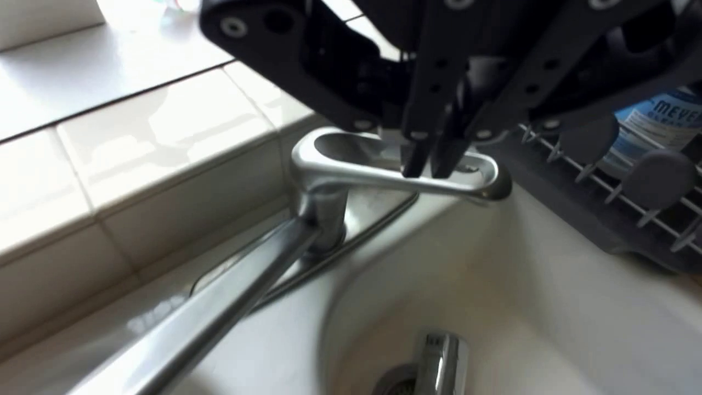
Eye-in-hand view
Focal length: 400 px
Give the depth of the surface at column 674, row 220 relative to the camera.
~29.6 centimeters
